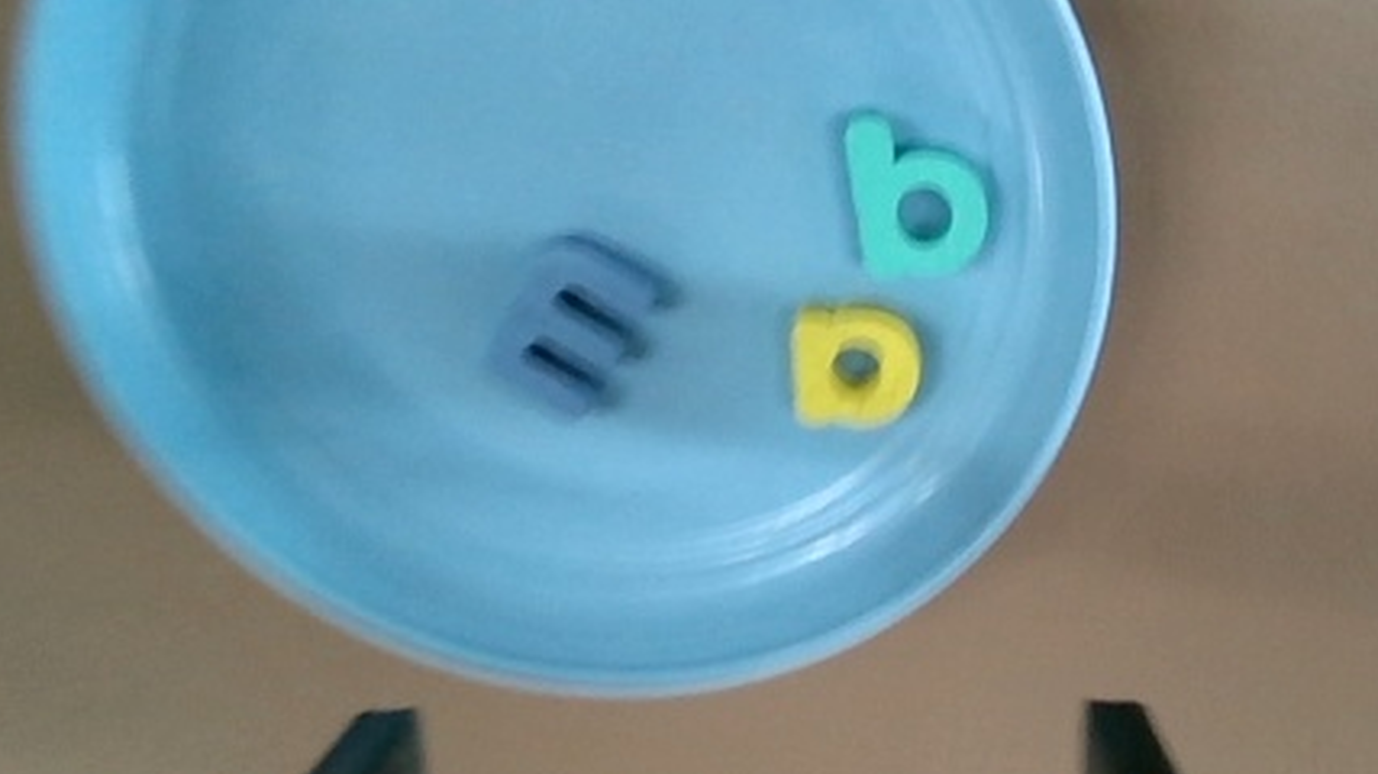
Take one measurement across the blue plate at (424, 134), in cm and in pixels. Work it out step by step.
Actual size ≈ 19.6 cm
Edges: (22, 40), (1109, 296)
Size in the image = √((1109 - 22)² + (296 - 40)²) = 1117 px
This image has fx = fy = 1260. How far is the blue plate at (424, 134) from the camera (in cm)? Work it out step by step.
Depth = focal length · actual size / size in the image = 1260 · 19.6 / 1117 = 22.1 cm
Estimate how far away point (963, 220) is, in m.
0.237
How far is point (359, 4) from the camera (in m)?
0.232
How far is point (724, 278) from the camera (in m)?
0.251
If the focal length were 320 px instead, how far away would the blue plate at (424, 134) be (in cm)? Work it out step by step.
Depth = focal length · actual size / size in the image = 320 · 19.6 / 1117 = 5.6 cm
